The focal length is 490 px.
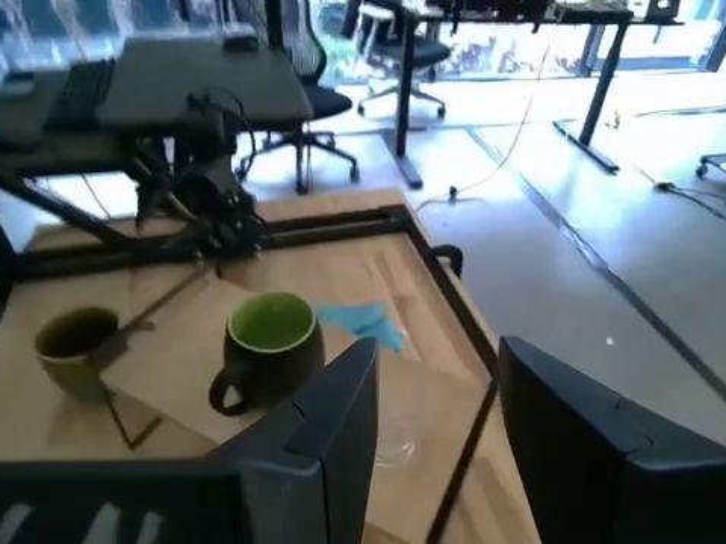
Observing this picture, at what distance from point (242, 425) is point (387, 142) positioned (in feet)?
10.163

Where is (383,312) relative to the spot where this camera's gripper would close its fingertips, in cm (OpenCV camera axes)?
(1.8, 5.0, 73.6)

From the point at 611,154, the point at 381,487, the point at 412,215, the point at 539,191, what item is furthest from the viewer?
the point at 611,154

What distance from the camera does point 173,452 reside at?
649mm

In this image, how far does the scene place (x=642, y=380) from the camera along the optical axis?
1.891 meters

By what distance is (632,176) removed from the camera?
3153mm

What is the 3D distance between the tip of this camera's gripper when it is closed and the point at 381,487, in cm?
40.7

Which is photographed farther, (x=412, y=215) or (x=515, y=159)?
(x=515, y=159)

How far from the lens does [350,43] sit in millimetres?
3577

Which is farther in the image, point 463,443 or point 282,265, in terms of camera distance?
point 282,265

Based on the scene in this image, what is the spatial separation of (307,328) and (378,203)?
0.644 m

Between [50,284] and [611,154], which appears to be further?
[611,154]

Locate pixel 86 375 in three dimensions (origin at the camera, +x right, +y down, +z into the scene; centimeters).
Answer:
(-34.2, 12.9, 63.3)

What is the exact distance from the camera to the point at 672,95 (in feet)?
13.823

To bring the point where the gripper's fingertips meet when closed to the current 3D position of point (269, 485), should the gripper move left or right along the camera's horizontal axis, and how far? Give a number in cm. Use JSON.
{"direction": "left", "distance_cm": 2.6}

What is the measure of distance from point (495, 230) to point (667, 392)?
3.833 ft

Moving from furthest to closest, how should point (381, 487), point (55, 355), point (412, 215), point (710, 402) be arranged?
1. point (710, 402)
2. point (412, 215)
3. point (55, 355)
4. point (381, 487)

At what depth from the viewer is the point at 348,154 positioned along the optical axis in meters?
3.128

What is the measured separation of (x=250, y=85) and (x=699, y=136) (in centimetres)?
382.8

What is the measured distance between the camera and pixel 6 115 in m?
1.234

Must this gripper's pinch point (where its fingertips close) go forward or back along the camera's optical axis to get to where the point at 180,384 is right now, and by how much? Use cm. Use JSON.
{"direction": "forward", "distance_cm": 44.7}

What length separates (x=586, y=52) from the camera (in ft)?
13.041

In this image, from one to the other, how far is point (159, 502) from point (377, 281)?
874mm

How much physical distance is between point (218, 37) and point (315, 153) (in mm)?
1718

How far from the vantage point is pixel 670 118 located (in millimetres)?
3890

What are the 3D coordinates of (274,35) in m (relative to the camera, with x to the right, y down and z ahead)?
(-0.265, -0.718, 1.503)

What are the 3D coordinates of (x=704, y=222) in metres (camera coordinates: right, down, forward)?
(2.025, -0.292, 2.749)
